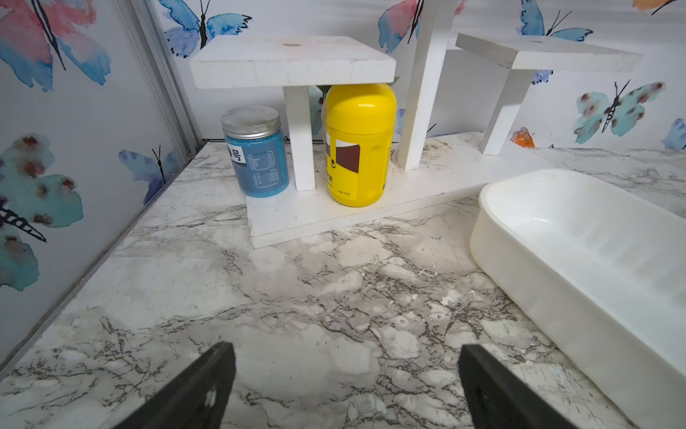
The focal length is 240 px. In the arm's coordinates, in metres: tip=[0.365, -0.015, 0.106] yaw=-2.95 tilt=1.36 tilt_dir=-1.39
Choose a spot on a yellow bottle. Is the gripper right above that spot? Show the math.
Yellow bottle: at (360, 106)
Going straight down, the gripper lands at: (341, 426)
Offset right in the picture ≈ 0.013 m
Offset up in the picture ≈ 0.182 m
Picture right, in the arm's axes = (cos(yaw), sin(yaw)) = (cos(-2.95), sin(-2.95)) = (-0.982, -0.190)
Picture up, in the arm's axes = (-sin(yaw), cos(yaw)) = (0.190, -0.982)
Move = offset right × picture right + offset up × picture up = 0.013 × (-0.982, -0.190) + 0.182 × (0.190, -0.982) = (0.022, -0.181) m
New position = tip + move = (0.365, -0.015) + (0.022, -0.181) = (0.387, -0.196) m
Length of the move = √(0.022² + (-0.181)²) = 0.182 m
Lined up (within 0.02 m)? 0.182 ≥ 0.02, so no
